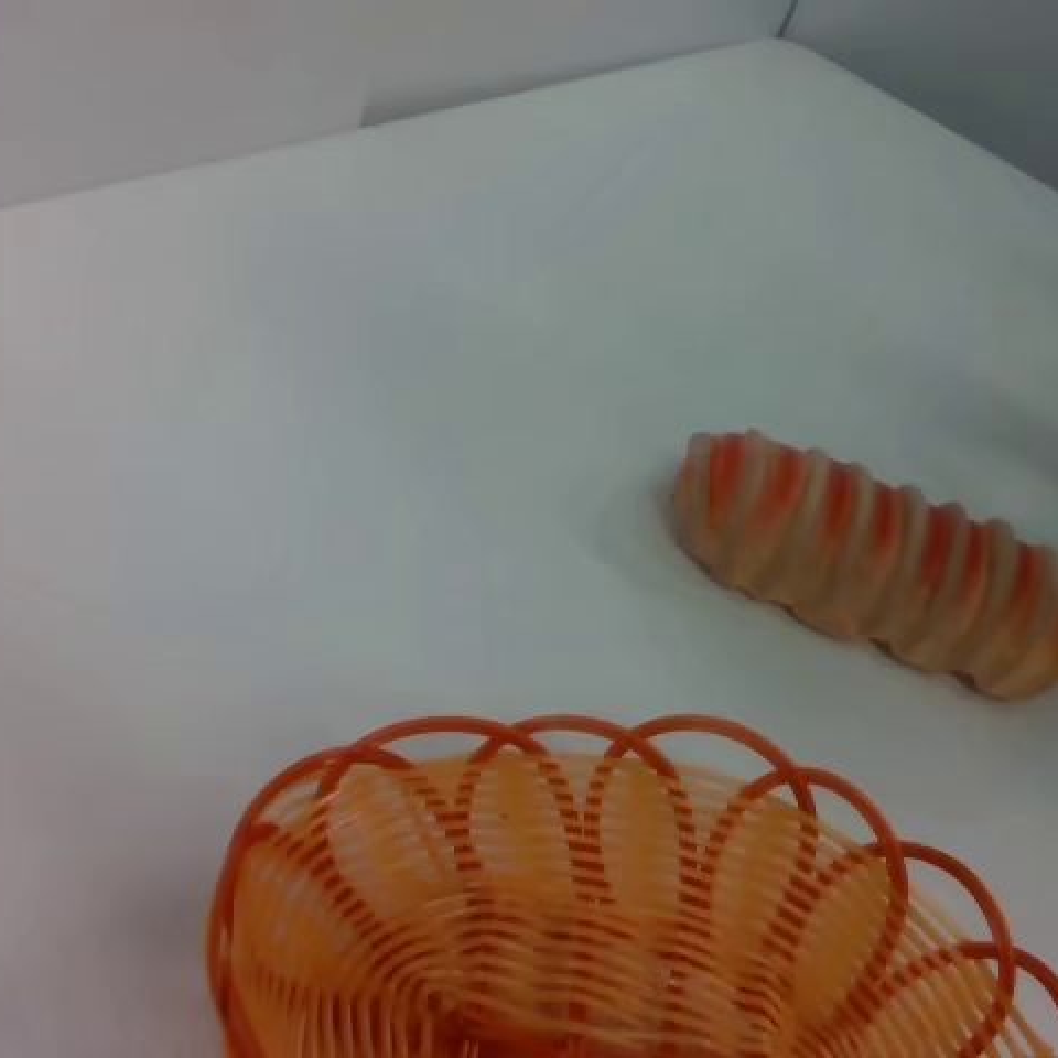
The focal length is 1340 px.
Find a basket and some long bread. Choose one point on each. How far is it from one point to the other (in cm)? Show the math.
Basket: at (644, 907), depth ≈ 31.5 cm
Long bread: at (887, 560), depth ≈ 40.9 cm
Offset across the image ≈ 11.4 cm
Depth offset = 40.9 - 31.5 = 9.4 cm
Distance = √(offset across the image² + depth offset²) = √(11.4² + 9.4²) = 14.8 cm
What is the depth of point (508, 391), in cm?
47.6
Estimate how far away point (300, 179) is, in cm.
54.5
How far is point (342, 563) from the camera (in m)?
0.39
